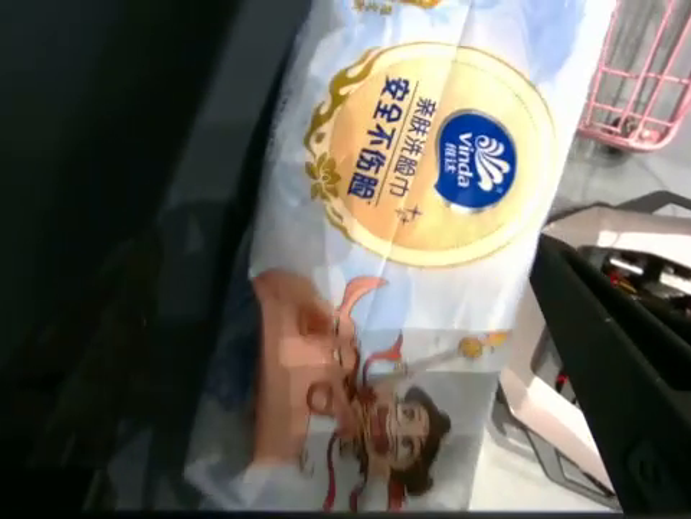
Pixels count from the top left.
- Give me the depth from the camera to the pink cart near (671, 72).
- 1124 millimeters
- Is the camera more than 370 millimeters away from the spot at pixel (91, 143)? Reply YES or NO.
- NO
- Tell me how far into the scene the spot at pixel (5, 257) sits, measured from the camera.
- 233 millimeters
